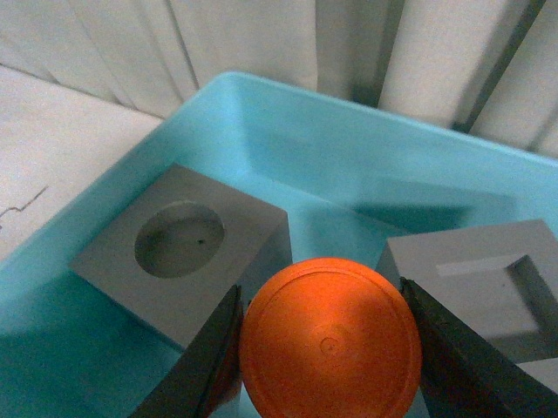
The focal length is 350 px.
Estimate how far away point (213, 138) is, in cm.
26.4
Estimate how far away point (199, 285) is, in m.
0.171
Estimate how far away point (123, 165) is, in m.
0.202
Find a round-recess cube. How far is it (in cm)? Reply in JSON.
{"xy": [178, 248], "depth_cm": 19.7}
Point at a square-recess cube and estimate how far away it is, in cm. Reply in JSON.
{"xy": [488, 279], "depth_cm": 17.0}
